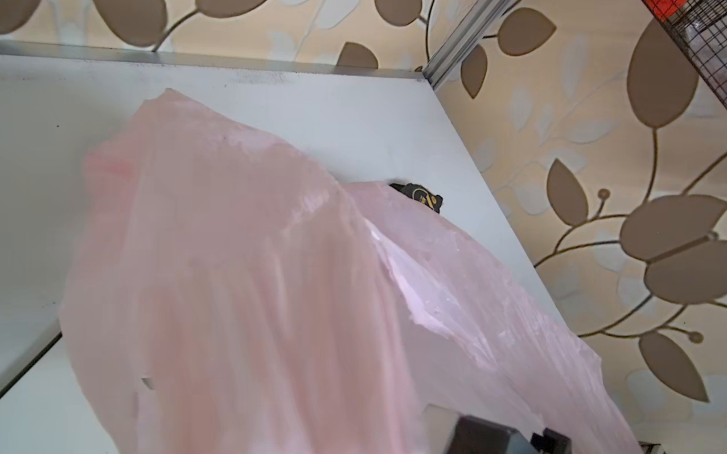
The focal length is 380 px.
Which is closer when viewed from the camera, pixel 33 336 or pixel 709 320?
pixel 33 336

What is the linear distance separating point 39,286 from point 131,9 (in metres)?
0.286

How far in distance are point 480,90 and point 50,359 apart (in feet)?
2.407

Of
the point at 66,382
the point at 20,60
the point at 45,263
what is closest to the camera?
the point at 66,382

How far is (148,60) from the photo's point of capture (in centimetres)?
44.1

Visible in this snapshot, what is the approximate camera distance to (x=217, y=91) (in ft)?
1.500

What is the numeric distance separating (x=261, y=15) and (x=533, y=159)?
0.496 metres

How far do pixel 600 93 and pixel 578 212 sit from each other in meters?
0.176

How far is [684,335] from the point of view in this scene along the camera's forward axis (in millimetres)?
568

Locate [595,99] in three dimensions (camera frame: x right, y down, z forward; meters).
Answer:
(0.360, -0.183, 0.604)

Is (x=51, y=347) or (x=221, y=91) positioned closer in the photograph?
(x=51, y=347)

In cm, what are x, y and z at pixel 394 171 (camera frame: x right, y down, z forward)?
(4.5, -7.5, 56.5)

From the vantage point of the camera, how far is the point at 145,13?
1.370ft

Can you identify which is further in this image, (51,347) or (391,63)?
(391,63)

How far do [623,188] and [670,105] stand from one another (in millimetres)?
119

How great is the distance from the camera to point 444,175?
629 mm

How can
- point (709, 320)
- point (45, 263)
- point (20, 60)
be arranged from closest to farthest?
point (45, 263)
point (20, 60)
point (709, 320)

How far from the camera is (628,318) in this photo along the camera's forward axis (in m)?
0.619

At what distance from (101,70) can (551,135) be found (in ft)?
2.127

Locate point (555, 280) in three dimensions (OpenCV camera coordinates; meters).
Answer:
(0.350, 0.092, 0.695)

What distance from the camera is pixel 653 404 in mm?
611

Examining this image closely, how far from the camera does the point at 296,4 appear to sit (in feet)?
1.651

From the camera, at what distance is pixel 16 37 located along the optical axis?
0.373 meters
